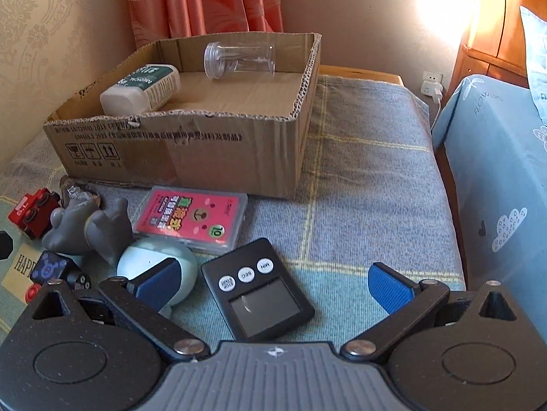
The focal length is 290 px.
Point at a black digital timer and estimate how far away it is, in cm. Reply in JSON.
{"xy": [260, 302], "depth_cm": 17.3}
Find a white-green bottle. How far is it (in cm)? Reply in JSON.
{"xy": [145, 90], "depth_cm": 27.9}
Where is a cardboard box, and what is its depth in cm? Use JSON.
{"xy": [234, 134], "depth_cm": 19.3}
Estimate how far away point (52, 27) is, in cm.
33.1
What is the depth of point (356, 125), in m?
0.318
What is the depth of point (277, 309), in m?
0.169
